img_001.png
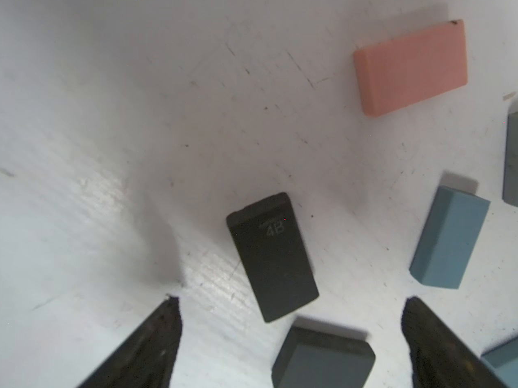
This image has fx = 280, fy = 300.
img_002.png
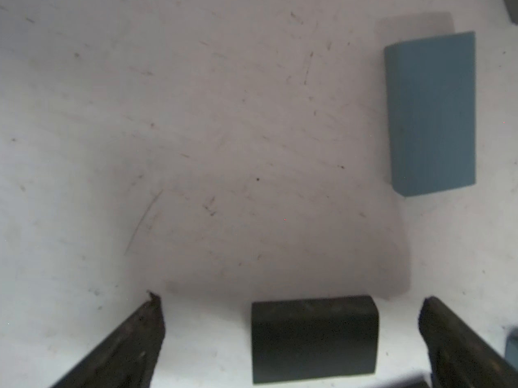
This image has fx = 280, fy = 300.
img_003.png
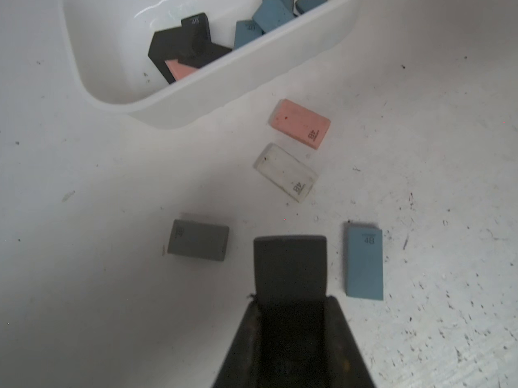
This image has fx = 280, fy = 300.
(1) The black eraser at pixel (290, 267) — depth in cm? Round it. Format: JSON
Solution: {"value_cm": 9}
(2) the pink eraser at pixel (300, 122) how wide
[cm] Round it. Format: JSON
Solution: {"value_cm": 3}
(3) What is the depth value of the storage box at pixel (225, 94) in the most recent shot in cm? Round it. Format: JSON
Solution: {"value_cm": 23}
